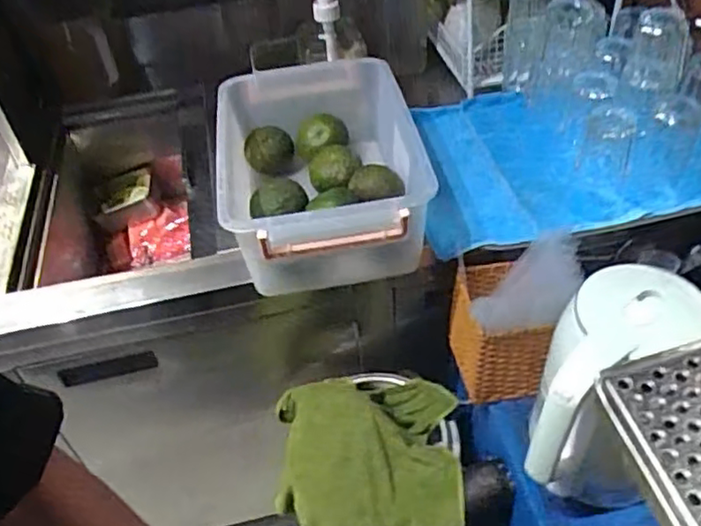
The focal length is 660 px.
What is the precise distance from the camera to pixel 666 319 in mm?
636

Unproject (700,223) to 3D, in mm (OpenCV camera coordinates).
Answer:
(503, -56, 944)

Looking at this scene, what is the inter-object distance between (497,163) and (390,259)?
0.300 m

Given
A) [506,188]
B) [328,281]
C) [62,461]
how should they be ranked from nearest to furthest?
[62,461], [328,281], [506,188]

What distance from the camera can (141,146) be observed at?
132.7 cm

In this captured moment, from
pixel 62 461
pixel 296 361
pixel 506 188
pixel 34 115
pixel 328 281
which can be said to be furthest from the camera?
pixel 34 115

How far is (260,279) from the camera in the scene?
2.815 feet

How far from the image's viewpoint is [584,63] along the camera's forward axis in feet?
3.215

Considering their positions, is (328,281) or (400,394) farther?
(400,394)

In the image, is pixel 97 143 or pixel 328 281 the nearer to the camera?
pixel 328 281

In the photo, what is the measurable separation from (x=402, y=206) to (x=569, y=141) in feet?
1.163

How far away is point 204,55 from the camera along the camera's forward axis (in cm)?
139.8

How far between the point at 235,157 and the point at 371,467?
0.474m

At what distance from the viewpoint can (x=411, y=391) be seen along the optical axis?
100.6 centimetres

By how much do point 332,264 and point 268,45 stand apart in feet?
2.324

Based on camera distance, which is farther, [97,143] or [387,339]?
[97,143]

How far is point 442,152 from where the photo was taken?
103.7 centimetres

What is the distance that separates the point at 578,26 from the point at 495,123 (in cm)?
21.1

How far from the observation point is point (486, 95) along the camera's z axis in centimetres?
112.7

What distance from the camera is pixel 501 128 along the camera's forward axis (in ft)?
3.505

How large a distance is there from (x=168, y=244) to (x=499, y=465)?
780mm

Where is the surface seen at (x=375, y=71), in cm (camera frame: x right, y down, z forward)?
(3.9, -29.4, 100.6)

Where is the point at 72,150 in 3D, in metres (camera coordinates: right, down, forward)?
(-0.539, -0.218, 1.276)
